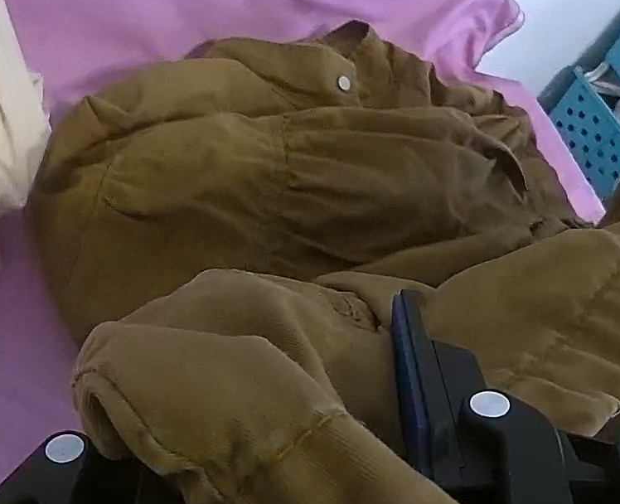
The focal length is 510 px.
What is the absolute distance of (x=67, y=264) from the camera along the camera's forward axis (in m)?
0.26

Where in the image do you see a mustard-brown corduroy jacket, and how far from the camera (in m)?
(284, 176), 0.303 m

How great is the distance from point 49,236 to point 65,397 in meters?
0.09

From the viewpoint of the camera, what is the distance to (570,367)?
0.12 metres

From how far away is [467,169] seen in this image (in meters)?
0.36

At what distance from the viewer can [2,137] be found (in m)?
0.22

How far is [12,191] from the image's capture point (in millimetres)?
234

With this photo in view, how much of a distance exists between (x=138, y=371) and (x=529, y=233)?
1.282 ft

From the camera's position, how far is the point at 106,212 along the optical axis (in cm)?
26.4

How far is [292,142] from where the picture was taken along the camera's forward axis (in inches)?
12.51

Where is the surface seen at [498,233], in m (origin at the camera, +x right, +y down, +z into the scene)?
(0.141, -0.012, 0.366)

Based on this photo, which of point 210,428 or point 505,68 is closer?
point 210,428

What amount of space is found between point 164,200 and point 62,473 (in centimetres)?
21.5

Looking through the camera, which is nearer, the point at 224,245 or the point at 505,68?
the point at 224,245

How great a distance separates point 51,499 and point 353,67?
403mm

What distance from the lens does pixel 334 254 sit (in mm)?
315

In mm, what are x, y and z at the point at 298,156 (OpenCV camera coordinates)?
(-7, -59, 312)

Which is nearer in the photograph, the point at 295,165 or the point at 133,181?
the point at 133,181

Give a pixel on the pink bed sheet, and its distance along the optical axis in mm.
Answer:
[152,11], 384 mm
